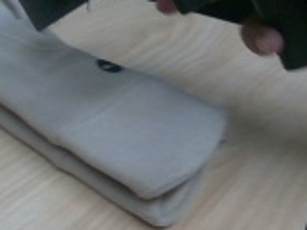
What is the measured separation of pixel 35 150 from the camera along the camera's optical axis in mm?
213

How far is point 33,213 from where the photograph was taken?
0.174 meters

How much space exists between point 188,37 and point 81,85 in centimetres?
16.9

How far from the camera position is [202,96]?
11.60 inches

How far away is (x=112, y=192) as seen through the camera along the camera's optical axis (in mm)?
192

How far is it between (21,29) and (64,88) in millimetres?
69

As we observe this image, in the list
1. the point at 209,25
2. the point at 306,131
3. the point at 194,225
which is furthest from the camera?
the point at 209,25

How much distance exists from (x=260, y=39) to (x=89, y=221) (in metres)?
0.122

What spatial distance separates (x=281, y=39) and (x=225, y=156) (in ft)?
0.214

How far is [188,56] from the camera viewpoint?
1.155ft

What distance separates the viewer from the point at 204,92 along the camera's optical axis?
301 mm

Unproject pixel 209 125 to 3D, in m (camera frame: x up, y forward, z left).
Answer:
(-0.006, 0.234, -0.029)

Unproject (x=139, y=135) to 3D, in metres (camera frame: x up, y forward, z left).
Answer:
(-0.010, 0.218, 0.008)

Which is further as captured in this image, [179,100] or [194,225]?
[179,100]

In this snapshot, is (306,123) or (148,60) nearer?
(306,123)

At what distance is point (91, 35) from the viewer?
363 millimetres

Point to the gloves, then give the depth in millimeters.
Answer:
(81,106), 229 millimeters

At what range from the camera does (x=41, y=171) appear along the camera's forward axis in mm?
199
